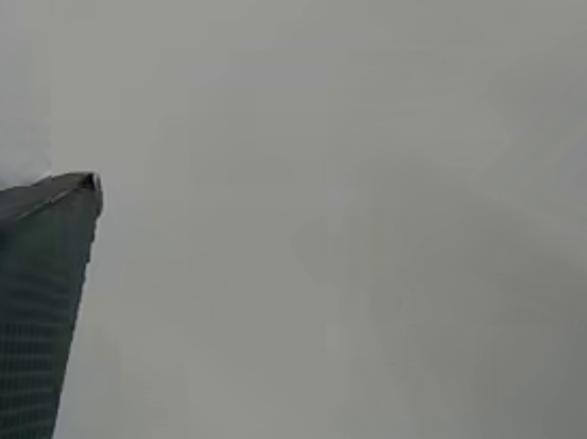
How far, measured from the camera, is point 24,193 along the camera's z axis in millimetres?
95

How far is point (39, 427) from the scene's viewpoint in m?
0.09

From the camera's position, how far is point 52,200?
0.09m

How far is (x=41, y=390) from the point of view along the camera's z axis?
8.6 cm

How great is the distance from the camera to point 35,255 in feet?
0.27
